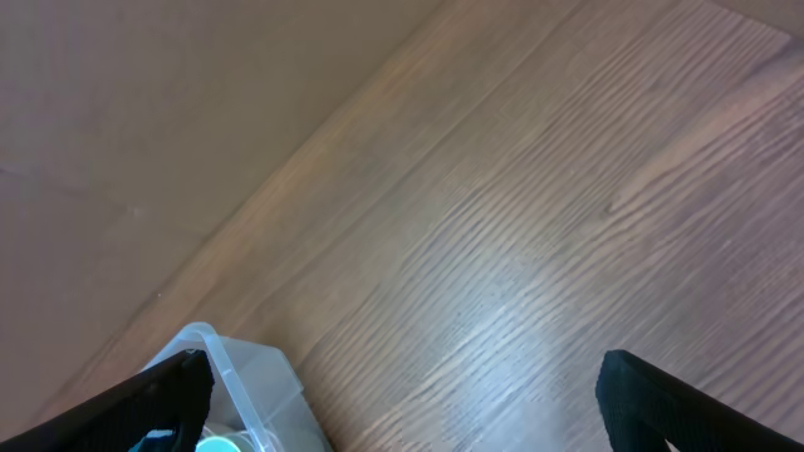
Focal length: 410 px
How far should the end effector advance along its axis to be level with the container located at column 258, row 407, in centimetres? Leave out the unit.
20.3
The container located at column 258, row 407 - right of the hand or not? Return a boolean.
False
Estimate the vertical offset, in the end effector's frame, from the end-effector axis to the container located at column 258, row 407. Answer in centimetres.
down 24.5
